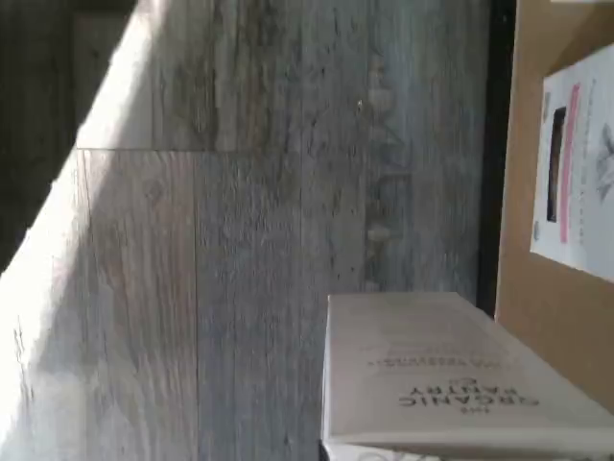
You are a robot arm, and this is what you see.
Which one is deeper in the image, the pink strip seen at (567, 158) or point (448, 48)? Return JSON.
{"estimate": "point (448, 48)"}

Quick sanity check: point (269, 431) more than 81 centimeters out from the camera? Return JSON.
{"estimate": false}

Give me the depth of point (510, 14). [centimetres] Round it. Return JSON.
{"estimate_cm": 41}

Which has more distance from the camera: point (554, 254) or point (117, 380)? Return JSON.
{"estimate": "point (117, 380)"}

